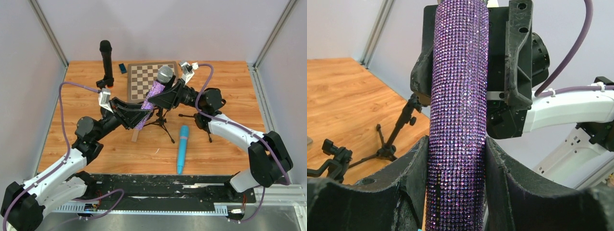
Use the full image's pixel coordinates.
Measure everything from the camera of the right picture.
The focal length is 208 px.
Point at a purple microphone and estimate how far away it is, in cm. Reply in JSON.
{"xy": [458, 72], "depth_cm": 13.1}
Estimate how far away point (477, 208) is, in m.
0.122
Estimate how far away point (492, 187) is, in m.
0.105
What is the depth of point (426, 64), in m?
0.143
